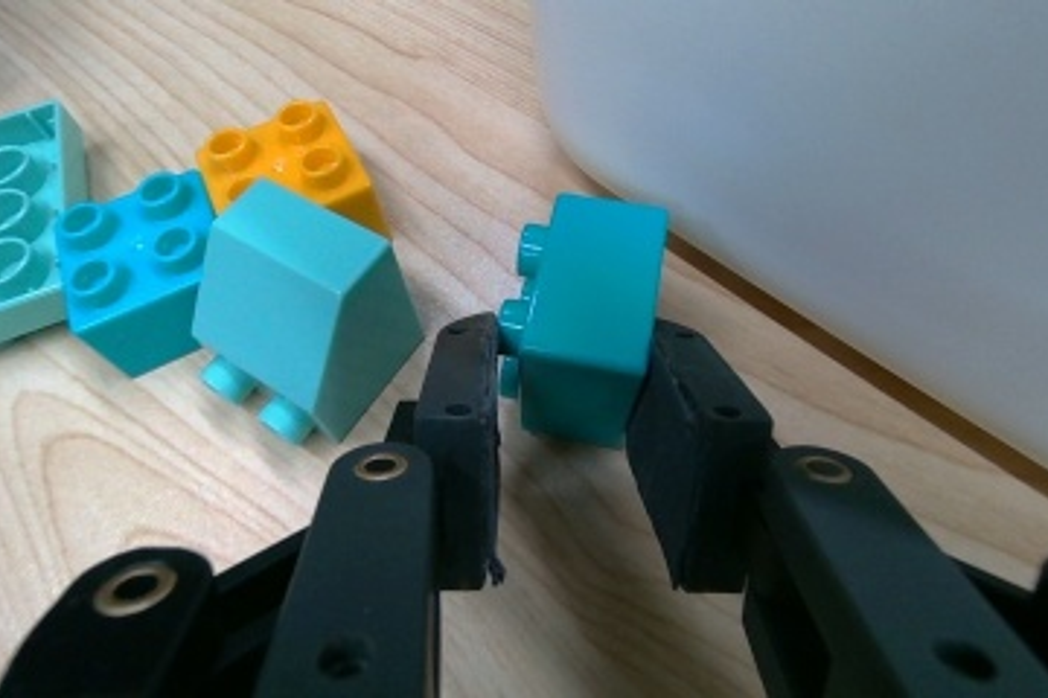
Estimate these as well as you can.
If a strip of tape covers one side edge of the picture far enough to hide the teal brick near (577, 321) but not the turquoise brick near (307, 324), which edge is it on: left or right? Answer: Right.
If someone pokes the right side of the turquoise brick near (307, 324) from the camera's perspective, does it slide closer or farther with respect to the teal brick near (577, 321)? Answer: Farther.
